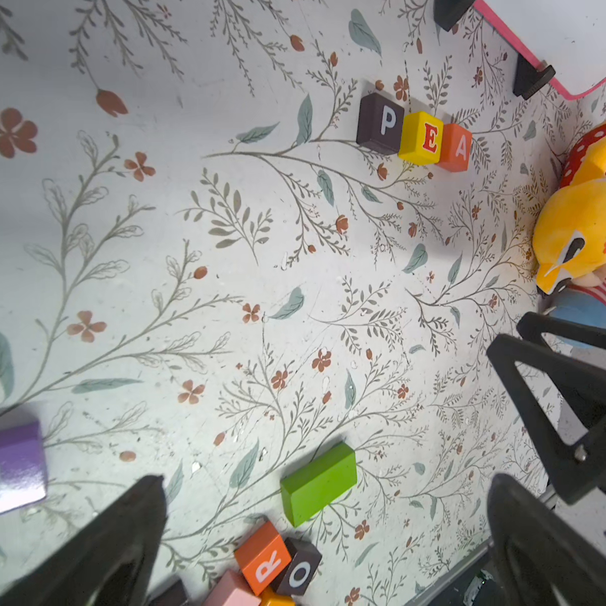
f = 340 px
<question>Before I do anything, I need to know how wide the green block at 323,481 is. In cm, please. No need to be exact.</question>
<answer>3 cm</answer>
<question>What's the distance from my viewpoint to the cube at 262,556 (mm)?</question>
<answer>Its depth is about 226 mm.</answer>
